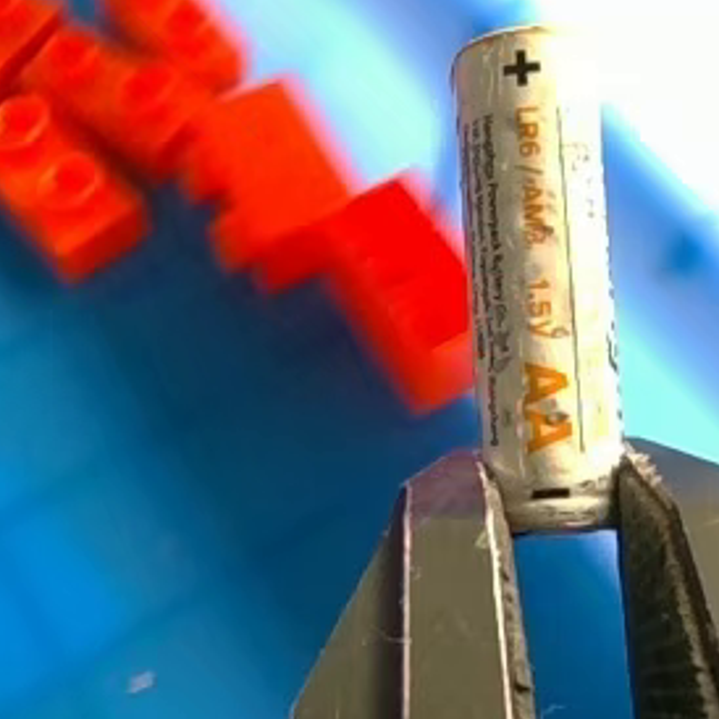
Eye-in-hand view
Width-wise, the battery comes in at 13mm.
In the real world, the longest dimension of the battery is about 47mm.
